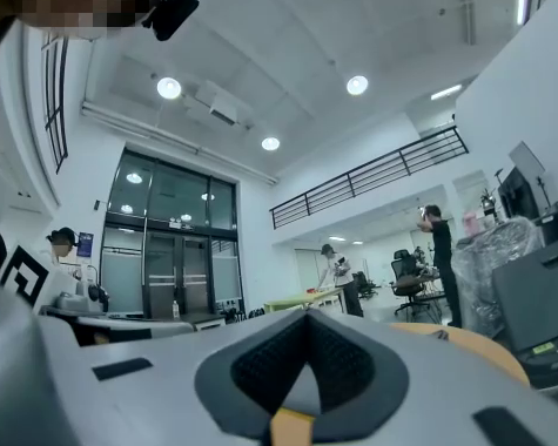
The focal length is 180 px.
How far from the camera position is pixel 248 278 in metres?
5.082

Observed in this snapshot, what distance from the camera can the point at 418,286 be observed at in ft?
8.076

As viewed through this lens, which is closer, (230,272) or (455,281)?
(455,281)

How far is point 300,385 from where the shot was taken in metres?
0.397

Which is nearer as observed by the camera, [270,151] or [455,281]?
[455,281]

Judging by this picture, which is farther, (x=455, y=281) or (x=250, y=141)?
(x=250, y=141)

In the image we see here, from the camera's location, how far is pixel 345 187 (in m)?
4.576

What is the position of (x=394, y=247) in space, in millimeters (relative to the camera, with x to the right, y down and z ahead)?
(4816, 1028, 6468)

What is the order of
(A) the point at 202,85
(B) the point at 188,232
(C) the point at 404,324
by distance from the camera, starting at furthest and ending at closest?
(B) the point at 188,232 > (A) the point at 202,85 > (C) the point at 404,324

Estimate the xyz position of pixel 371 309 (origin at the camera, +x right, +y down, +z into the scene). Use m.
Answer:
(2.183, 2.109, 3.644)

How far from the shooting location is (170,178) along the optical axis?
4.643 metres

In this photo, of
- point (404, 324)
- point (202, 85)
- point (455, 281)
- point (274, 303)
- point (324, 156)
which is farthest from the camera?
point (324, 156)

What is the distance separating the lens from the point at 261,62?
3.542 m

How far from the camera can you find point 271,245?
609.5 cm

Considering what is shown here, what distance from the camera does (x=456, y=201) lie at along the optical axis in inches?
99.22

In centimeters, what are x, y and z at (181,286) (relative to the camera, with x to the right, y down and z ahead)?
(-238.7, 152.0, 399.3)

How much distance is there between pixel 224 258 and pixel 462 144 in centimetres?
680.5

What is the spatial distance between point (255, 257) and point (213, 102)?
14.140 ft

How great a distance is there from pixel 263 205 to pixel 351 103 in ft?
14.566

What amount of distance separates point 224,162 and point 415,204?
5.669 metres

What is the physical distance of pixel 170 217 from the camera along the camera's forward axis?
4.375 metres

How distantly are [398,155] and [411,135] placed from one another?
69.6cm

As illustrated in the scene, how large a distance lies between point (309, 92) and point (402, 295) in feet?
18.313
